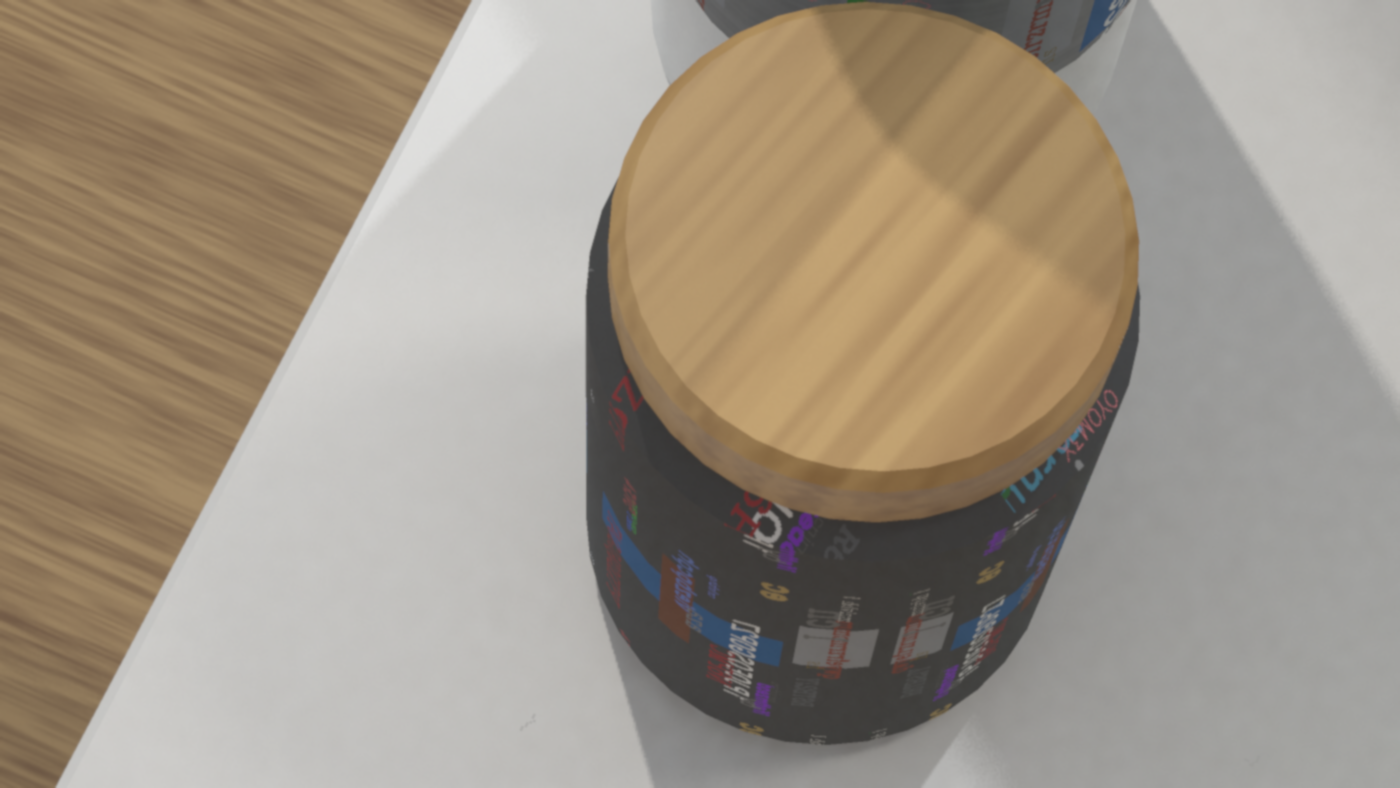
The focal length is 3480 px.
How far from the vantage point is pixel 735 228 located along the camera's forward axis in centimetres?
42.0

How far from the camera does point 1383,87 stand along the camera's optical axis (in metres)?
0.556

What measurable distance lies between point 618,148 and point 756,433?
14.6 cm

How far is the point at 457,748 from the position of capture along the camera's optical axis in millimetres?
514

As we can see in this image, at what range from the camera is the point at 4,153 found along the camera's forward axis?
1.318 metres

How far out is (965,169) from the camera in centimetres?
42.4

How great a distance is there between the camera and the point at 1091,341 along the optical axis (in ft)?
1.366

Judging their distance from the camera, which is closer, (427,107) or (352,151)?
(427,107)

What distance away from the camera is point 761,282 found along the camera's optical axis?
418 mm

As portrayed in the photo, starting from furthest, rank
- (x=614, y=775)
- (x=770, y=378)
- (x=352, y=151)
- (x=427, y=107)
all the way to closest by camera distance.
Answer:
(x=352, y=151) → (x=427, y=107) → (x=614, y=775) → (x=770, y=378)

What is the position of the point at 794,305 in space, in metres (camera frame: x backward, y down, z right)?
(-0.417, -0.011, 0.011)

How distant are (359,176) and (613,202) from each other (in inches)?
35.69

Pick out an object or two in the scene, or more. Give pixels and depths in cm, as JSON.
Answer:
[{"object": "jar", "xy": [850, 366], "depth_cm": 41.4}]

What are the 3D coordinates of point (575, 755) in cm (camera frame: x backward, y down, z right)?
(-51.4, 5.3, -1.8)

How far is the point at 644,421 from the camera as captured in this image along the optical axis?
430mm

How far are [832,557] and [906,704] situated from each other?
2.92 inches

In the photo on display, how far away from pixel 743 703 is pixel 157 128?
34.11 inches

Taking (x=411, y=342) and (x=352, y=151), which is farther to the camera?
(x=352, y=151)
